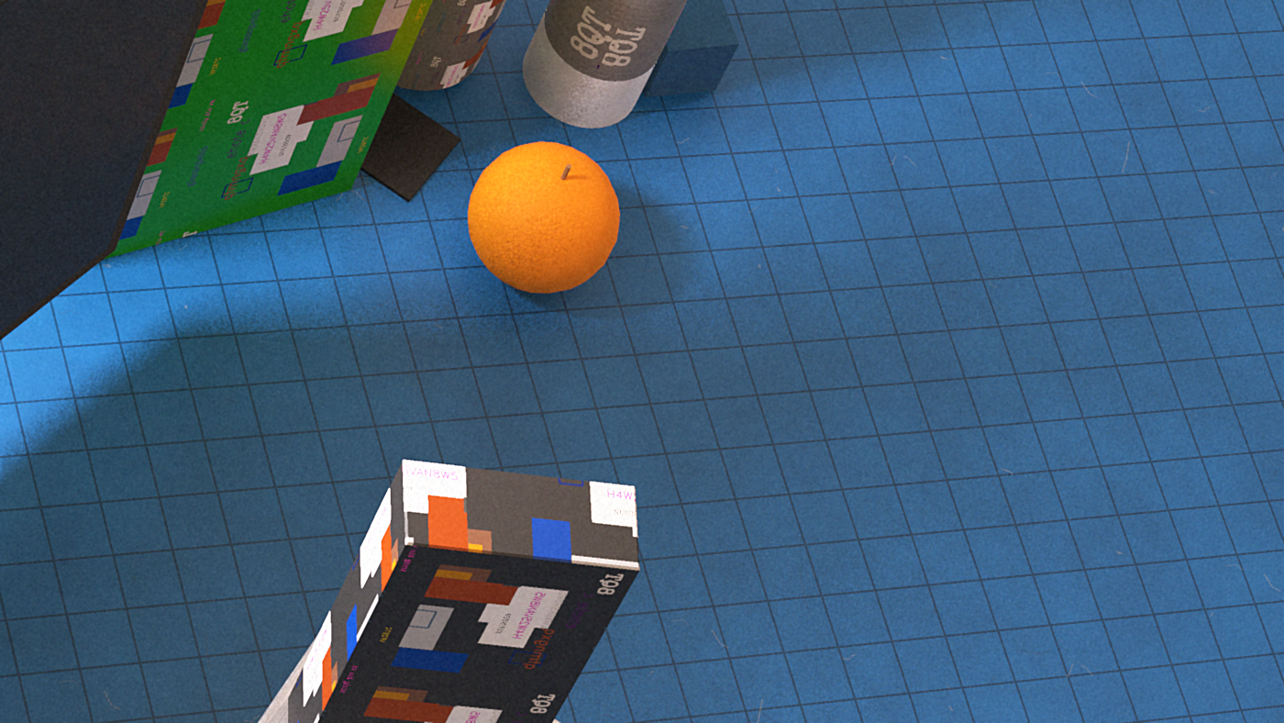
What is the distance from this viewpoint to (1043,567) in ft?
7.99

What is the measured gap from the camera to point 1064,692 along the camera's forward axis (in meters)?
2.40

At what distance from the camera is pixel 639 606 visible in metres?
2.36

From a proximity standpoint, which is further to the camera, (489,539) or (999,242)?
(999,242)

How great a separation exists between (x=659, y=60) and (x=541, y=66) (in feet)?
0.20

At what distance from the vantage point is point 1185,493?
2.49 metres

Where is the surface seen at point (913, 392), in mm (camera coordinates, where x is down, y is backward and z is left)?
(15, -2470, -132)

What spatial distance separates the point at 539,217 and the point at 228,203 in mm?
147

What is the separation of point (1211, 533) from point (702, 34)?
35.0 centimetres

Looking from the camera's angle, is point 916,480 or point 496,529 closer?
point 496,529

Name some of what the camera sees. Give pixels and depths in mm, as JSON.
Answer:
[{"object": "tile", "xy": [406, 149], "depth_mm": 2457}]

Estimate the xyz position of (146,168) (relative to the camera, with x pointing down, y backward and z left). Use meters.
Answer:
(-0.088, -2.316, 0.227)

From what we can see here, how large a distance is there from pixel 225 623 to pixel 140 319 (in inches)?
6.44

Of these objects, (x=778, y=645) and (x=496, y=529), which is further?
(x=778, y=645)

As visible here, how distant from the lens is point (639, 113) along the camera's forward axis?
2.52 m

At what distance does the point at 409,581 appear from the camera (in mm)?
1869

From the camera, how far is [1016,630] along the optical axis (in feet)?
7.91

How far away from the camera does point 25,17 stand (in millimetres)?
1958
